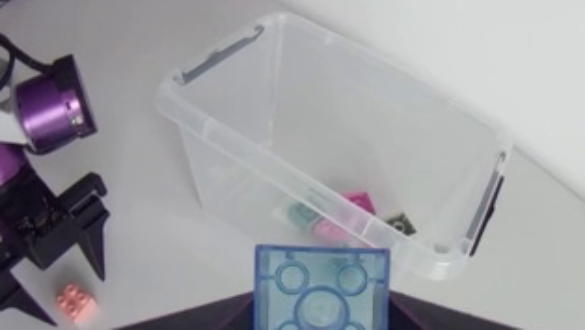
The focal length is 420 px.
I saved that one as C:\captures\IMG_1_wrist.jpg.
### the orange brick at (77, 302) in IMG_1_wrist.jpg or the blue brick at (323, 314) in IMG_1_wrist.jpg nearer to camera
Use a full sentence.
Between the orange brick at (77, 302) in IMG_1_wrist.jpg and the blue brick at (323, 314) in IMG_1_wrist.jpg, the one closer to the camera is the blue brick.

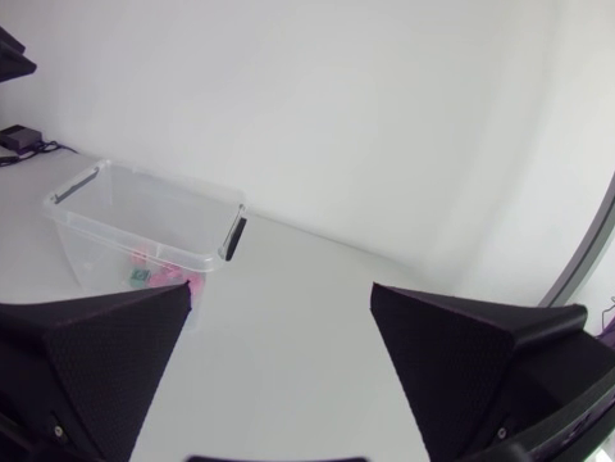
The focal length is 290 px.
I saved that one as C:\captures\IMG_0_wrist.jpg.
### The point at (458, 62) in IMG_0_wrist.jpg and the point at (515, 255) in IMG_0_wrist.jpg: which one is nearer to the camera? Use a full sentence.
Of the point at (458, 62) in IMG_0_wrist.jpg and the point at (515, 255) in IMG_0_wrist.jpg, the lower depth value goes to the point at (458, 62) in IMG_0_wrist.jpg.

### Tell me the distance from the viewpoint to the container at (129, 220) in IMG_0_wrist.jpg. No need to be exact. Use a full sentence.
The range from the camera to the container at (129, 220) in IMG_0_wrist.jpg is 19 inches.

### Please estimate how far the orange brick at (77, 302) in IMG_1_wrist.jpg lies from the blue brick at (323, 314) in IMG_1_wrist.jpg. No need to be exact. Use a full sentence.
The distance of the orange brick at (77, 302) in IMG_1_wrist.jpg from the blue brick at (323, 314) in IMG_1_wrist.jpg is about 14 inches.

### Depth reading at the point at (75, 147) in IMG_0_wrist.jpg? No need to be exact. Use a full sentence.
The point at (75, 147) in IMG_0_wrist.jpg sits 29 inches from the camera.

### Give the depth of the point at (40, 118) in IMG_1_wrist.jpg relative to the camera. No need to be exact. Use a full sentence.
Looking through the camera, the point at (40, 118) in IMG_1_wrist.jpg is about 11 inches away.

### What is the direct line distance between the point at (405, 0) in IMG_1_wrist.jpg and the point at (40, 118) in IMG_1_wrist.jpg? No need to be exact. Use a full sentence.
The point at (405, 0) in IMG_1_wrist.jpg and the point at (40, 118) in IMG_1_wrist.jpg are 22 inches apart.

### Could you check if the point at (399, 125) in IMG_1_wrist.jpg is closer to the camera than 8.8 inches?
no

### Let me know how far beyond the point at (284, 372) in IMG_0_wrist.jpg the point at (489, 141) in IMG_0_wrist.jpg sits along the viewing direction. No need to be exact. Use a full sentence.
Subtracting the depth of the point at (284, 372) in IMG_0_wrist.jpg from that of the point at (489, 141) in IMG_0_wrist.jpg gives 7 inches.

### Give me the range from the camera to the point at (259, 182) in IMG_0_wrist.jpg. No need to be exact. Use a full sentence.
The point at (259, 182) in IMG_0_wrist.jpg sits 28 inches from the camera.

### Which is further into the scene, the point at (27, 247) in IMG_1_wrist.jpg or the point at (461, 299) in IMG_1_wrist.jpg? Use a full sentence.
In terms of distance to the camera, between the point at (27, 247) in IMG_1_wrist.jpg and the point at (461, 299) in IMG_1_wrist.jpg the larger belongs to the point at (461, 299) in IMG_1_wrist.jpg.

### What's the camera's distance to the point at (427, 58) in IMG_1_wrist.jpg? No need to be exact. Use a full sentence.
The camera is separated from the point at (427, 58) in IMG_1_wrist.jpg by 26 inches.

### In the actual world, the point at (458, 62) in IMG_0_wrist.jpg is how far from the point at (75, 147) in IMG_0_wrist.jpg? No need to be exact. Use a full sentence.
The real-world distance between the point at (458, 62) in IMG_0_wrist.jpg and the point at (75, 147) in IMG_0_wrist.jpg is approximately 46 inches.

